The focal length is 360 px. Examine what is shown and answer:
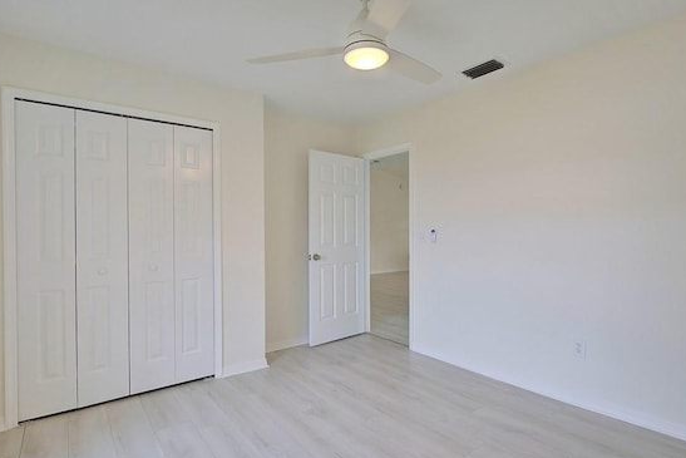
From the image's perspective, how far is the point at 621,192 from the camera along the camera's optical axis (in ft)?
7.22

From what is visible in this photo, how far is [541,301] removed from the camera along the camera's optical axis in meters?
2.61

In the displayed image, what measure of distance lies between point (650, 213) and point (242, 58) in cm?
287

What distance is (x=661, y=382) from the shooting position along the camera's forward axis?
205 cm

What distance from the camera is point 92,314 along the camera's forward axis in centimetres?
261

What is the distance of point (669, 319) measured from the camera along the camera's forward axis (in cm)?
202

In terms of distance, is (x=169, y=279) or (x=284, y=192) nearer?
(x=169, y=279)

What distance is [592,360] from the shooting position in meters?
2.33

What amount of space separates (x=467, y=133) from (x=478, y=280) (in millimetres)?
1300

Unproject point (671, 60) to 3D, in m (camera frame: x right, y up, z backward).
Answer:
(1.95, 1.00, -2.00)

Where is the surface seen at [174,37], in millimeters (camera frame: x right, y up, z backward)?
(-1057, 1214, -2315)

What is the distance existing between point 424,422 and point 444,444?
25cm

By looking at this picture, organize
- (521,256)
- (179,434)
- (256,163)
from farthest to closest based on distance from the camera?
(256,163)
(521,256)
(179,434)

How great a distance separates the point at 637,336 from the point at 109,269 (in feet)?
11.7

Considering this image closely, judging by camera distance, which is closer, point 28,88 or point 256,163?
point 28,88

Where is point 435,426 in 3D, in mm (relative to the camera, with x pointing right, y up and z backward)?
(587, -1236, -2215)

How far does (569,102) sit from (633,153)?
1.84ft

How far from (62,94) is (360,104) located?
234 centimetres

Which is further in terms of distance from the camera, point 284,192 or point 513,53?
point 284,192

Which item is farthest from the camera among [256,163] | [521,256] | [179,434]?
[256,163]

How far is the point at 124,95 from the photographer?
270 centimetres

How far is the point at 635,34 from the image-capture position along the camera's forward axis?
2.12 meters

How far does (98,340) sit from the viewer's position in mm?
2624
